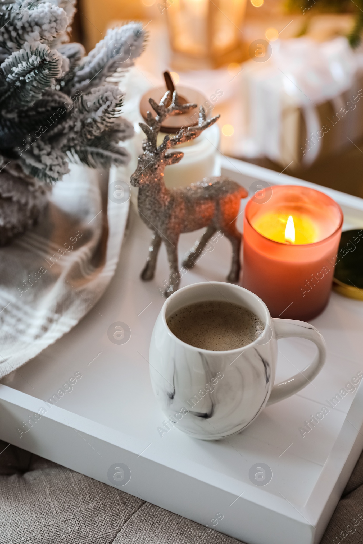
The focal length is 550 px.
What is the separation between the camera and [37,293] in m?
0.69

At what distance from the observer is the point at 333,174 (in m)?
1.57

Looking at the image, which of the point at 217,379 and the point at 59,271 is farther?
the point at 59,271

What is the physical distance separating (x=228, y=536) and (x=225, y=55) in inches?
53.0

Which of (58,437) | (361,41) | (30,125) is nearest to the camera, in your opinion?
(58,437)

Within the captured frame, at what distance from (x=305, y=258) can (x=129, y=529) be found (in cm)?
33

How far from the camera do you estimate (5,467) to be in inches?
23.8

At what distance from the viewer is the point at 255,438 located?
0.55m

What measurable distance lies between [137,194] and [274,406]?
0.28 m

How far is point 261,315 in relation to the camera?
514 mm

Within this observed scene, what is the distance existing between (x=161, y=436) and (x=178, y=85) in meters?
0.46

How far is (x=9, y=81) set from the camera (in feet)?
1.99

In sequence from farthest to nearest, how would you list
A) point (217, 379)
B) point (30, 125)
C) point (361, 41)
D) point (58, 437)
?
point (361, 41), point (30, 125), point (58, 437), point (217, 379)

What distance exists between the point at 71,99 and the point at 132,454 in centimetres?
40

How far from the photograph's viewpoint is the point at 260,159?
5.15 feet

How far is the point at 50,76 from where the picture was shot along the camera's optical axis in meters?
0.58

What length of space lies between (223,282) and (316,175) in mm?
1137

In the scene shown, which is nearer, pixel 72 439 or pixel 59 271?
pixel 72 439

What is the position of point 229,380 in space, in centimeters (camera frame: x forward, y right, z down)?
(47, 4, 9)

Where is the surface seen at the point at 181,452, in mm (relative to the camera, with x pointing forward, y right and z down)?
(534, 0, 173)

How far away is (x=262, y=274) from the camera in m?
0.63

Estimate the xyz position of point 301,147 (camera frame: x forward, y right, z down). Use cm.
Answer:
(143, 31, -32)

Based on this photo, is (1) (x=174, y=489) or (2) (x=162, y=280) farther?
(2) (x=162, y=280)
